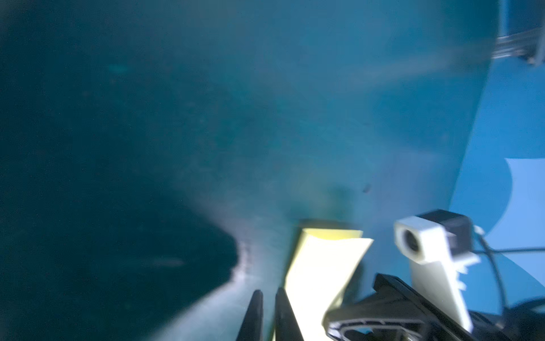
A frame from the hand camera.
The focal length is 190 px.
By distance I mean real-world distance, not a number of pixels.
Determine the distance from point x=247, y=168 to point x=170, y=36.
57 mm

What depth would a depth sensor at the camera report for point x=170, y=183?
77 mm

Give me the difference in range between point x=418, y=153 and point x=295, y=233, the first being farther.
128 mm

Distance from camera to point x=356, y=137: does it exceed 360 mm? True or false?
false

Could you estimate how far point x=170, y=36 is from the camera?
68 mm

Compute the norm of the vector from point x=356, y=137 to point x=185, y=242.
139 mm

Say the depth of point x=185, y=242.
85 mm

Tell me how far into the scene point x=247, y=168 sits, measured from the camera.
97 mm

